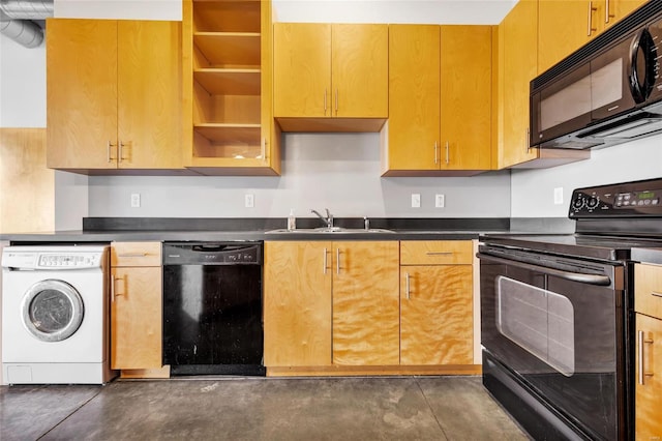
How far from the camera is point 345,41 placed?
7.41 feet

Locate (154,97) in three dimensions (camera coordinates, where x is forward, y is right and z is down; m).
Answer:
(2.27, -1.18, -0.82)

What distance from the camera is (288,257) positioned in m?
2.04

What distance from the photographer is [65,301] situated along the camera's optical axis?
6.41 ft

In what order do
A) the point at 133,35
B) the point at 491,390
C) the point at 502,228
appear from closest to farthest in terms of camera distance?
the point at 491,390 → the point at 133,35 → the point at 502,228

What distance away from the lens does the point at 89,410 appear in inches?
69.2

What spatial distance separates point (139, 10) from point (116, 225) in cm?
164

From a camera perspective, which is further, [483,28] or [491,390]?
[483,28]

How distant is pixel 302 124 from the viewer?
7.99ft

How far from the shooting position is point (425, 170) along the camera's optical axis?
91.9 inches

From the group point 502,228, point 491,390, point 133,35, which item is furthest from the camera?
point 502,228

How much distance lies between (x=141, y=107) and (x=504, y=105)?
2.39 m

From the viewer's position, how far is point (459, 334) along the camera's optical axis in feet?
6.77

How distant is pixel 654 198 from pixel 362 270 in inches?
54.0

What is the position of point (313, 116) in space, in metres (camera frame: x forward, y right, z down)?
(2.27, -0.11, -0.69)

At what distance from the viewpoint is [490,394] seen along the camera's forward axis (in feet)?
6.15

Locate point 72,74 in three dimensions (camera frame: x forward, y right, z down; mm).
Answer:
(2234, -1698, -963)

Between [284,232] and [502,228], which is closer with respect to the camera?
[284,232]

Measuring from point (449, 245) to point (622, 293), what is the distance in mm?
1042

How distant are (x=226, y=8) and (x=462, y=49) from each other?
1601 mm

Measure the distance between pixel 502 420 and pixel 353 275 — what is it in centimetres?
103

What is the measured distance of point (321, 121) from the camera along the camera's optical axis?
93.0 inches
